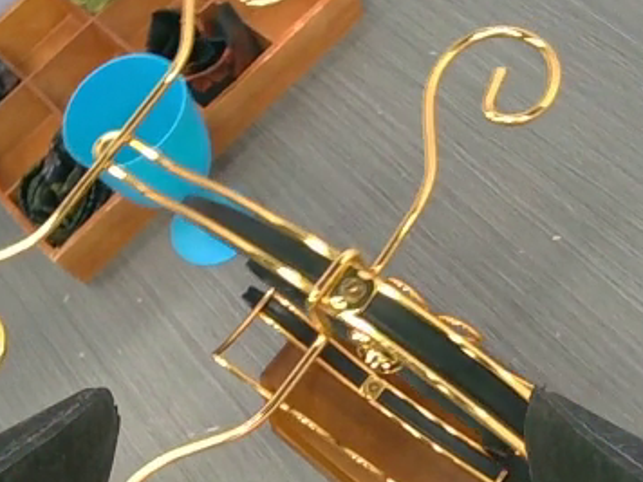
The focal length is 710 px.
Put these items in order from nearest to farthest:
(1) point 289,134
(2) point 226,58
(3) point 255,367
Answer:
(3) point 255,367
(2) point 226,58
(1) point 289,134

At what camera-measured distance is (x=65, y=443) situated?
0.394 ft

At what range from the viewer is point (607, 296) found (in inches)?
19.83

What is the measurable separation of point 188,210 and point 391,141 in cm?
35.1

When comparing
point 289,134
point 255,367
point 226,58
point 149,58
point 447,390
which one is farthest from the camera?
point 289,134

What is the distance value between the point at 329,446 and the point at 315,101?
0.304 m

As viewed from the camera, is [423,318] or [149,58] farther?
[149,58]

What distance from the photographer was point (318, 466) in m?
0.488

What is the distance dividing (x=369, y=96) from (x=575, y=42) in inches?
6.88

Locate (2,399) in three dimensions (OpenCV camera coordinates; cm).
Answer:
(-26.5, 13.2, 57.8)

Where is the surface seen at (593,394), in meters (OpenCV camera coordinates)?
(0.187, 0.105, 0.476)

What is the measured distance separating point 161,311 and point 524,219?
0.976ft

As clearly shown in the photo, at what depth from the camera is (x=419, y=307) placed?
232mm

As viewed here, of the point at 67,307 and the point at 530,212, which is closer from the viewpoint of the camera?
the point at 530,212

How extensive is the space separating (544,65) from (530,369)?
0.259m

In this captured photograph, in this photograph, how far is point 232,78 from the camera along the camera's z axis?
0.599m

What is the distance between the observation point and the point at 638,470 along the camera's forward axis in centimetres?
9.4

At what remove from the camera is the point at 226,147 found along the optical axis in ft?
2.086

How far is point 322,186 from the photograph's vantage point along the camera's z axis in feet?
1.958

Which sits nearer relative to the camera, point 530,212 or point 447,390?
point 447,390

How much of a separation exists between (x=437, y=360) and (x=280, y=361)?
0.315m

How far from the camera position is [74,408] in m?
0.128

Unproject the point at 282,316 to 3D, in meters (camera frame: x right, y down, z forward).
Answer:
(-0.025, 0.050, 0.459)
